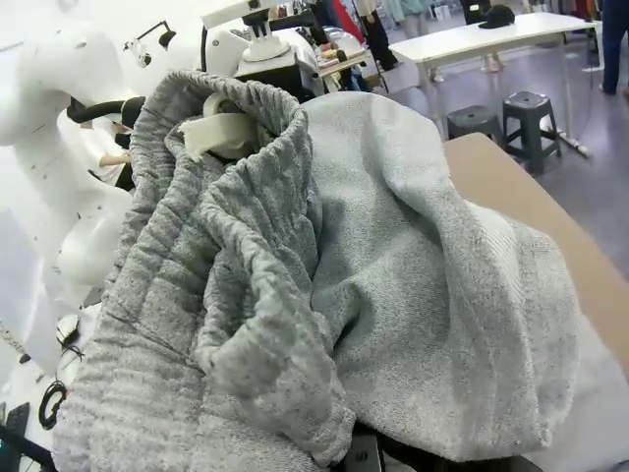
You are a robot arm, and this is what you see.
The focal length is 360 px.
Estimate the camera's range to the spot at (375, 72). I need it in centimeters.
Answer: 402.2
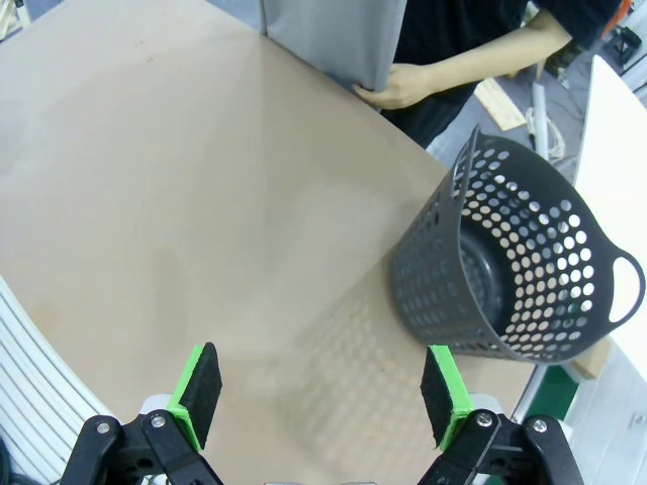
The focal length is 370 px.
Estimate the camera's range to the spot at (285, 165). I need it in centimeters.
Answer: 51.4
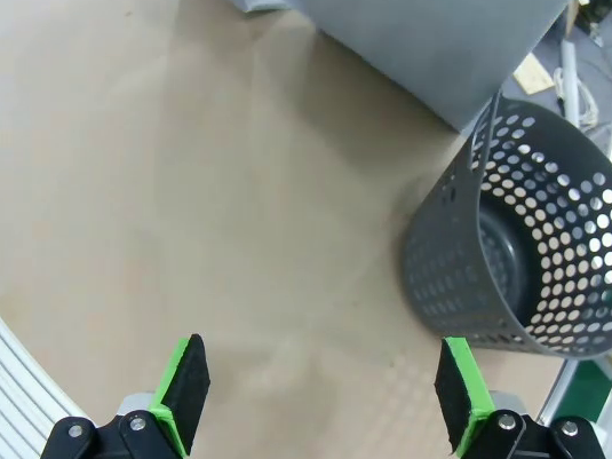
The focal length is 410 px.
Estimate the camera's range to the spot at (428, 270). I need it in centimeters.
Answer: 39.3
